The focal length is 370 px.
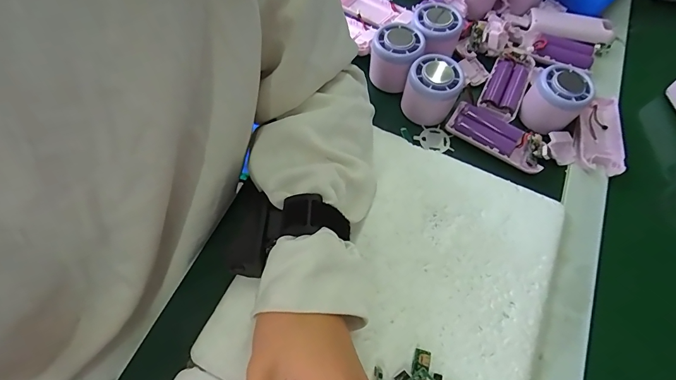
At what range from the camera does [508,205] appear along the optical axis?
35.8 cm

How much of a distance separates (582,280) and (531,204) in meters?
0.080

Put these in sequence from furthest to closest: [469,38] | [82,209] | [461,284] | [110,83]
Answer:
[469,38]
[461,284]
[82,209]
[110,83]

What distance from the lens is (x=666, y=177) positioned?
0.448m

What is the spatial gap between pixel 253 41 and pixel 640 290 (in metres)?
0.547

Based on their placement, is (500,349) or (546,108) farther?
(546,108)

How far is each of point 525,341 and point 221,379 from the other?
0.802 feet

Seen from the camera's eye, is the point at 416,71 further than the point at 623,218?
No

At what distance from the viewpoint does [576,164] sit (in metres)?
0.391

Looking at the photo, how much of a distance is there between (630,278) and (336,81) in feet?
1.531

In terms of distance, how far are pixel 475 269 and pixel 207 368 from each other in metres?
0.238

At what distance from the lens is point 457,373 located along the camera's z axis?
0.940ft

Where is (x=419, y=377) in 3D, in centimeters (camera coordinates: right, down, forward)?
(6.0, 13.7, 27.0)

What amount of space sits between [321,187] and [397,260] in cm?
10.3

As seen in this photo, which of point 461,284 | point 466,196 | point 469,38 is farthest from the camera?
point 469,38

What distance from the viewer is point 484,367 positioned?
0.954 feet

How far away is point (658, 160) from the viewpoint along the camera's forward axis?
0.459m

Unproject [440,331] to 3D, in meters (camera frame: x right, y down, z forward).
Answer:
(0.084, 0.116, 0.303)

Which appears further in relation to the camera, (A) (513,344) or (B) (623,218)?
(B) (623,218)

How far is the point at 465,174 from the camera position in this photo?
37.3 centimetres

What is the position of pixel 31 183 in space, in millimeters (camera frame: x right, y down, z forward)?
(-157, -3, 188)

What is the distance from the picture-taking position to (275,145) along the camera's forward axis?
304mm

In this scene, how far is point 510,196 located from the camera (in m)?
0.365
